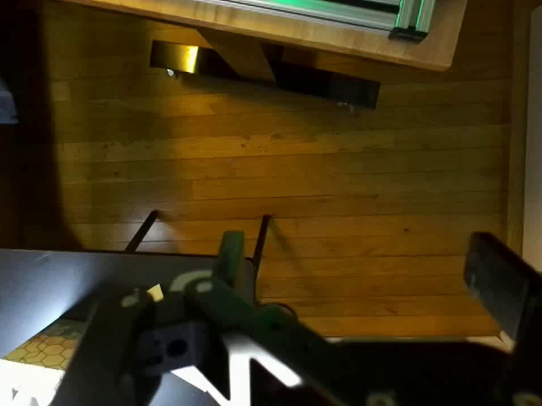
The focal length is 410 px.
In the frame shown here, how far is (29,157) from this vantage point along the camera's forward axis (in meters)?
1.320

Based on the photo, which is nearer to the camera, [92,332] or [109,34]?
[92,332]

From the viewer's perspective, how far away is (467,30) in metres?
1.155

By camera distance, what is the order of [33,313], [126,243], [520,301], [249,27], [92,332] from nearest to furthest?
[92,332] → [520,301] → [249,27] → [33,313] → [126,243]

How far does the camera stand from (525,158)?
3.867 feet

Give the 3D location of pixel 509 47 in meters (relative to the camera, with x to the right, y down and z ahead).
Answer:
(0.665, -0.434, 1.152)

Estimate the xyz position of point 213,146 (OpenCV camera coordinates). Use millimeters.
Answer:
(-175, -172, 1267)

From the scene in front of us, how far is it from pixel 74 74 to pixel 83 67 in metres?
0.036

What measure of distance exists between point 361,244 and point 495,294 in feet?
3.767

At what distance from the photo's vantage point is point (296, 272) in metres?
1.297

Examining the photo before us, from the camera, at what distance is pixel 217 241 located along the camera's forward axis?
130.8cm

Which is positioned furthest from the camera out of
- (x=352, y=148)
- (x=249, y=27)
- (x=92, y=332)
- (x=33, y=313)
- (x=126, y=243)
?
(x=126, y=243)

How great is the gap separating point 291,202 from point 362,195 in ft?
0.701

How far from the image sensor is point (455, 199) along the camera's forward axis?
1.224 meters

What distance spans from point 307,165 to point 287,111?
0.565 ft

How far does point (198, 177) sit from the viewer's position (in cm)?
128.5

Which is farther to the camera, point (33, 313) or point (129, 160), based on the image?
point (129, 160)

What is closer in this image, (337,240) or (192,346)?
(192,346)

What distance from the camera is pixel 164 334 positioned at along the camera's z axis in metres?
0.111

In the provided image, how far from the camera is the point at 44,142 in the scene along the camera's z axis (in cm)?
131.0

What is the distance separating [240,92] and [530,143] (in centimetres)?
83.6

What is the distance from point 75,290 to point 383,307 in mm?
935

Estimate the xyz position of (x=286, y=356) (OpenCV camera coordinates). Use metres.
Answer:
(0.003, 0.031, 0.082)
